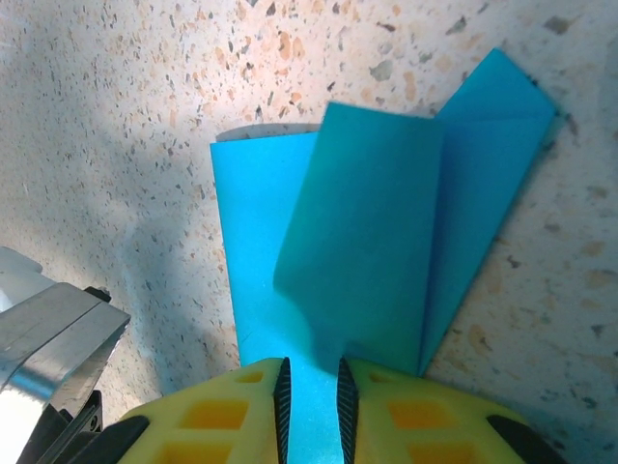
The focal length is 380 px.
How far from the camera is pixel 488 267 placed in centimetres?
6.5

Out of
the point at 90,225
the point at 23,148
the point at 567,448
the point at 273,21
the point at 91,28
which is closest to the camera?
the point at 567,448

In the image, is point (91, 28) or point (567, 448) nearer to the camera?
point (567, 448)

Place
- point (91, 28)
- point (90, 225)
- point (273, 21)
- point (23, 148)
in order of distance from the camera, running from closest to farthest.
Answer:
point (273, 21) < point (91, 28) < point (90, 225) < point (23, 148)

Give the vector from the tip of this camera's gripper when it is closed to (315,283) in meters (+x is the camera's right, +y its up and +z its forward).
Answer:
(0.000, 0.023, -0.003)

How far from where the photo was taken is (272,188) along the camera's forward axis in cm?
9.3

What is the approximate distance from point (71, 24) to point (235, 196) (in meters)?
0.122

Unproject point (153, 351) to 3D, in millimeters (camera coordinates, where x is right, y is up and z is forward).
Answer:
(-76, -55, 181)

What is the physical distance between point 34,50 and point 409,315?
9.22 inches

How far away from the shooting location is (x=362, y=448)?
6.4cm

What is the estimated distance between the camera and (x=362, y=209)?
76 millimetres

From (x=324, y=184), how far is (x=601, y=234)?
49 mm

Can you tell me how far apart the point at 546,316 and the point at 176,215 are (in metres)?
0.115

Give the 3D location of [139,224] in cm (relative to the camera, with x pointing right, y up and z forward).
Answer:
(-7.1, 0.5, 15.7)

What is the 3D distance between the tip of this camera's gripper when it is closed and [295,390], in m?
0.016

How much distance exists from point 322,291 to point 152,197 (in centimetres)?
8.7

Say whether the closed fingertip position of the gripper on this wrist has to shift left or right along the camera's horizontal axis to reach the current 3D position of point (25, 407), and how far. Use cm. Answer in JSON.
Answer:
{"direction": "left", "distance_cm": 6.9}

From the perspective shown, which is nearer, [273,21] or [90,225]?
[273,21]

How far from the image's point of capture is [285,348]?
10.5 centimetres

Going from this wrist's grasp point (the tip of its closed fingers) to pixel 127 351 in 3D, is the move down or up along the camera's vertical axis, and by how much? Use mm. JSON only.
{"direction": "down", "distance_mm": 29}

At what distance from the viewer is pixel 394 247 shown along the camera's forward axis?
73mm

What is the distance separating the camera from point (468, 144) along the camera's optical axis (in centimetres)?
6.0

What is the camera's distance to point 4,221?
0.379 meters

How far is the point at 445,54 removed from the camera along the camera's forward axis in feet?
0.201

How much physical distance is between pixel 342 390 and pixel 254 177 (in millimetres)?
56

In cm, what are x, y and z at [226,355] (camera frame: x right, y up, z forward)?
(-3.0, -4.2, 13.3)
